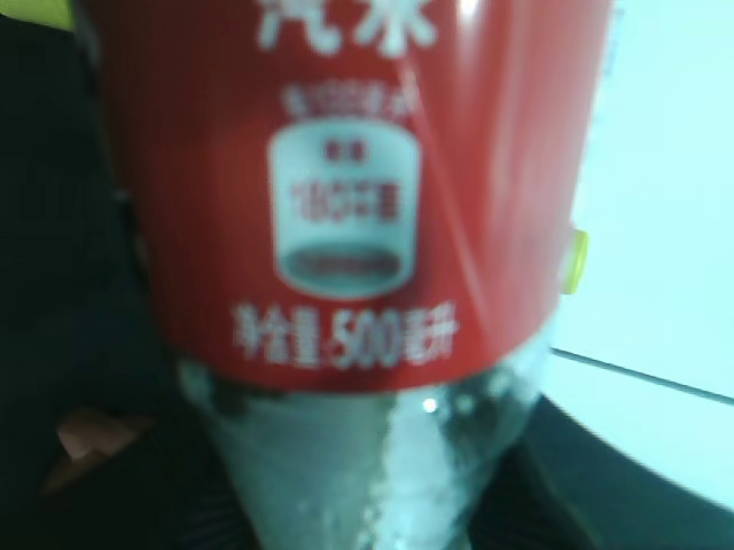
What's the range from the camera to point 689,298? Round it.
I'd estimate 38 cm.

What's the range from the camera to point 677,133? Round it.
I'd estimate 38 cm.

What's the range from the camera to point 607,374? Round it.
I'd estimate 40 cm.

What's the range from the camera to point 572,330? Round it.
I'd estimate 41 cm.

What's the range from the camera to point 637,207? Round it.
I'd estimate 39 cm.

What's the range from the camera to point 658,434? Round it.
I'd estimate 38 cm.

